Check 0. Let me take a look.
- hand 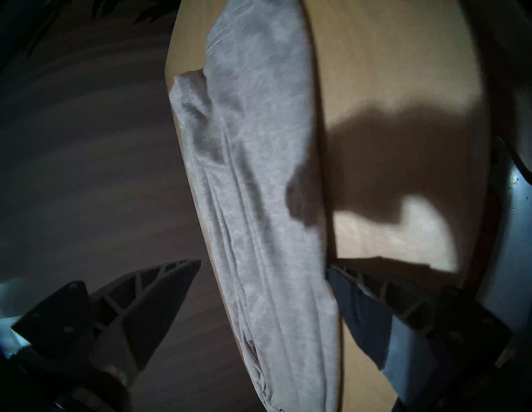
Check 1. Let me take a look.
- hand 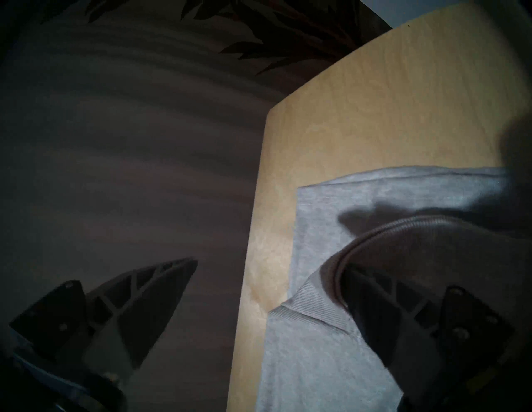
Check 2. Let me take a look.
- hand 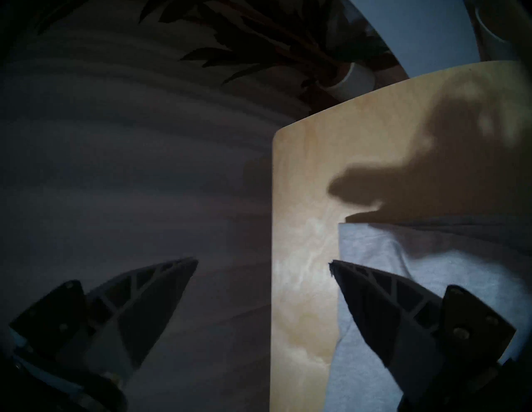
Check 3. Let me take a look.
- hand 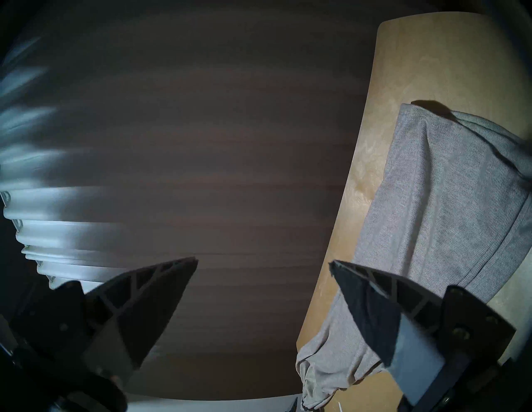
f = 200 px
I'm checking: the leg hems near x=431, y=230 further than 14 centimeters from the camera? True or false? True
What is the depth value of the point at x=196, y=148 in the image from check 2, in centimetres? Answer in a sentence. The point at x=196, y=148 in the image from check 2 is at a depth of 74.3 centimeters.
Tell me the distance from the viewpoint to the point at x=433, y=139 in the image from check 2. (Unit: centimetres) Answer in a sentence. Along the camera's viewing axis, the point at x=433, y=139 in the image from check 2 is 15.8 centimeters out.
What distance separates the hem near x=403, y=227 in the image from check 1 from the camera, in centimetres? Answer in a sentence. Measured from the camera, the hem near x=403, y=227 in the image from check 1 is 10.5 centimeters away.
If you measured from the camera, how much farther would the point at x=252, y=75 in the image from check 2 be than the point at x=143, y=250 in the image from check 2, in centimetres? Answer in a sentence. With the point at x=143, y=250 in the image from check 2 set to zero depth, the point at x=252, y=75 in the image from check 2 sits at 27.4 centimeters.
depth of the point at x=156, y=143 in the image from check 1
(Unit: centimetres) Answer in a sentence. Looking through the camera, the point at x=156, y=143 in the image from check 1 is about 71.5 centimeters away.
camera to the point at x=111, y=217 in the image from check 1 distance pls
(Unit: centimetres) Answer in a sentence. The distance between the lens and the point at x=111, y=217 in the image from check 1 is 66.8 centimeters.
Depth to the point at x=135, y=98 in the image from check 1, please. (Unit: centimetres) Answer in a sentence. The estimated depth of the point at x=135, y=98 in the image from check 1 from the camera is 67.1 centimeters.
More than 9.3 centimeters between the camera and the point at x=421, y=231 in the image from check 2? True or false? True
